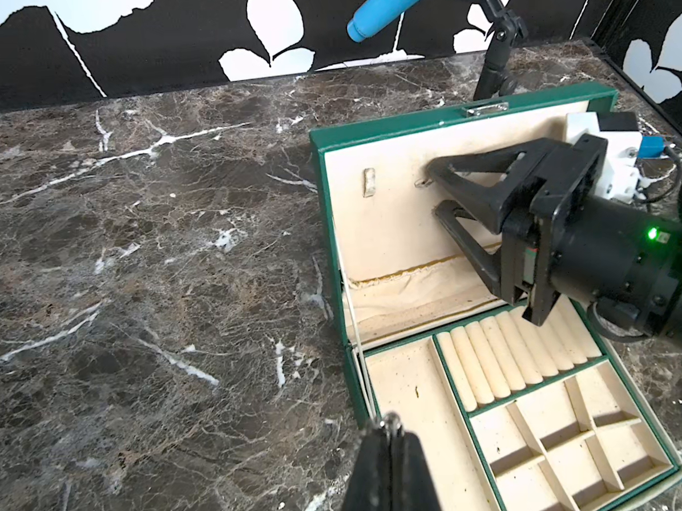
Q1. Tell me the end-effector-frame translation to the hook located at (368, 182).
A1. left by 15 millimeters, up by 1 millimeter, forward by 179 millimeters

